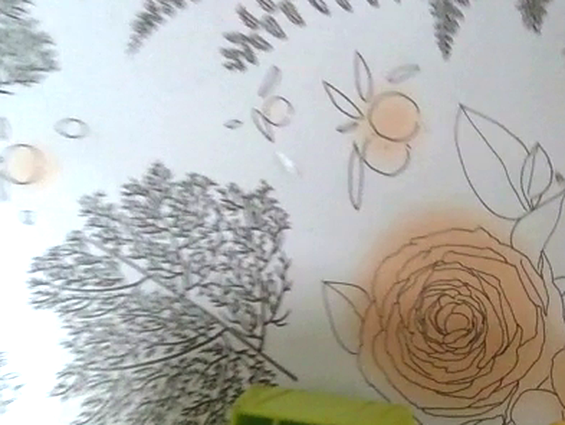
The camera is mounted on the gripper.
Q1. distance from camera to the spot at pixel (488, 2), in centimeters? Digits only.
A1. 11.7

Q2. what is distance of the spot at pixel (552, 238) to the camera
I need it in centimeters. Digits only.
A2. 11.1

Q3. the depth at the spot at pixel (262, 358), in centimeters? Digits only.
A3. 11.6

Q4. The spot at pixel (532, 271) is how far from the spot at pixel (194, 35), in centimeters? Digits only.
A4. 8.7

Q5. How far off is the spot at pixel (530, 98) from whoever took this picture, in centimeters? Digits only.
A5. 11.4

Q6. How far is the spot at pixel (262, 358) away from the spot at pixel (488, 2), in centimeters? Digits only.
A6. 8.8

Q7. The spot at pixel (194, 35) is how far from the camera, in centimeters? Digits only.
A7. 12.5

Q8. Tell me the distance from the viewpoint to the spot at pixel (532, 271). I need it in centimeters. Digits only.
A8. 11.1

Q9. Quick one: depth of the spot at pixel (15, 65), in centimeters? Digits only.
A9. 13.0

